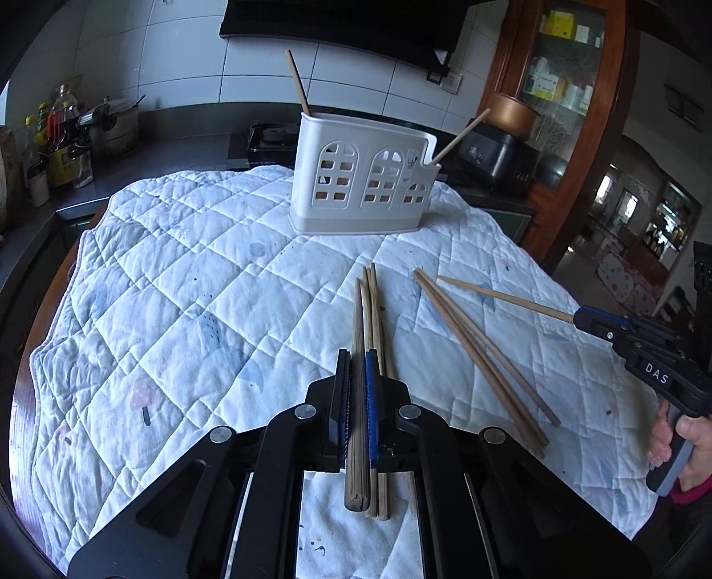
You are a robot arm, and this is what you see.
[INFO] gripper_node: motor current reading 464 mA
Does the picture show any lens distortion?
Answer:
Yes, it has a wide-angle, fisheye look, with straight lines bending towards the edges.
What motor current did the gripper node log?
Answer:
The gripper node logged a motor current of 464 mA.
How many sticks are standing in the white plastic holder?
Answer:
Two sticks.
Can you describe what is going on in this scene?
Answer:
A black gripper in the foreground is closed around a stick above a table covered with a pale quilted cloth, where more sticks lie. On the right, a hand holds a second gripper at one end of another stick. Behind the table are a dark kitchen counter with bottles and pots, a tiled wall and a wooden cabinet with glass.
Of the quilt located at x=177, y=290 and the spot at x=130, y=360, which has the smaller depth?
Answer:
Checking the quilt located at x=177, y=290 against the spot at x=130, y=360, the one with less depth is the spot at x=130, y=360.
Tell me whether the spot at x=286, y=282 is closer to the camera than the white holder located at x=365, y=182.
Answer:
Yes.
